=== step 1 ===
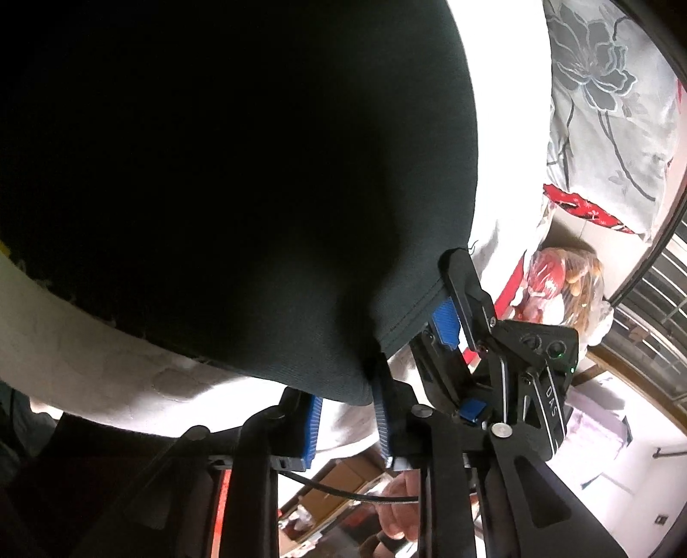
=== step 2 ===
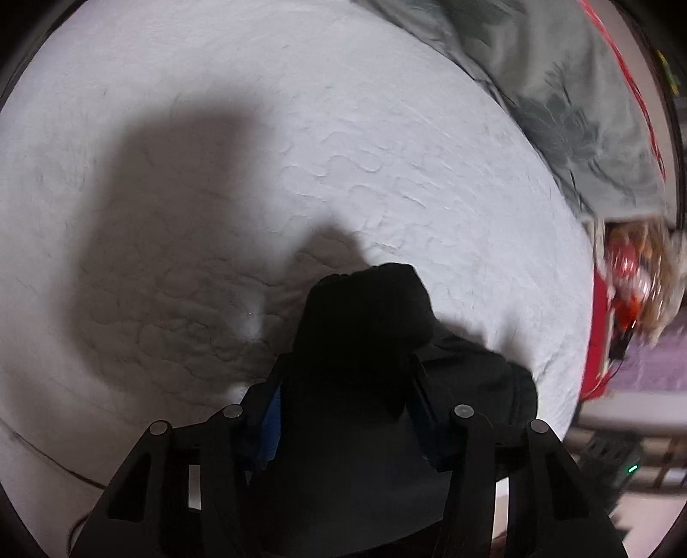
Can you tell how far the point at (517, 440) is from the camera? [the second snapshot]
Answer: I'd say 0.062 meters.
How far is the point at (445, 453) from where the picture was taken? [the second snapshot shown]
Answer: The camera is 0.067 meters from the point at (445, 453).
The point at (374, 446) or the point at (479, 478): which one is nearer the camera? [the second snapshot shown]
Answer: The point at (479, 478).
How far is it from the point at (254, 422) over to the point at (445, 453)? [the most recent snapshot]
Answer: That's roughly 0.061 meters.
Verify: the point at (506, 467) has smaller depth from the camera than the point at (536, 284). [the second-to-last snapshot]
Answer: yep
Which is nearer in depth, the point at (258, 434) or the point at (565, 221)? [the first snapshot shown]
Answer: That's the point at (258, 434).
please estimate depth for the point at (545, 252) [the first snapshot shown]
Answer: 0.780 meters, roughly.
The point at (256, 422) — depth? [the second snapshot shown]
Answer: The point at (256, 422) sits about 0.073 meters away.
